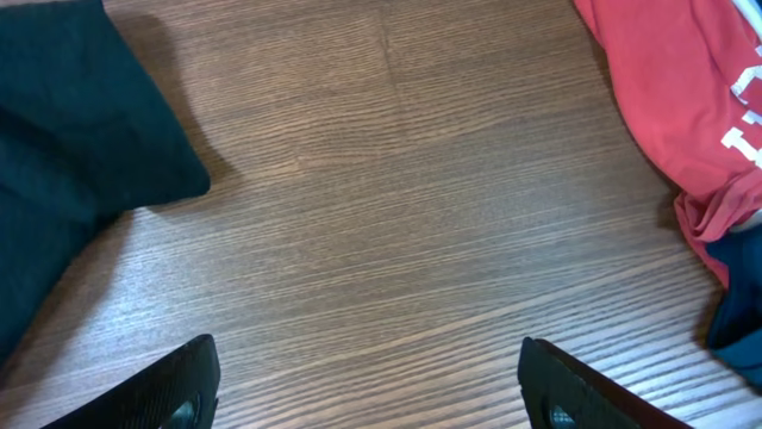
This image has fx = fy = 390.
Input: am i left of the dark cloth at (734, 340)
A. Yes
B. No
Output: A.
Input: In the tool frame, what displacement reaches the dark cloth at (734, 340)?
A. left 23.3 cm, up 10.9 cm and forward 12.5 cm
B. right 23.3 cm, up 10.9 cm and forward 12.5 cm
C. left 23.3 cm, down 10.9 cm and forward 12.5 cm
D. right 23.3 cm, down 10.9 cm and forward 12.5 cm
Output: D.
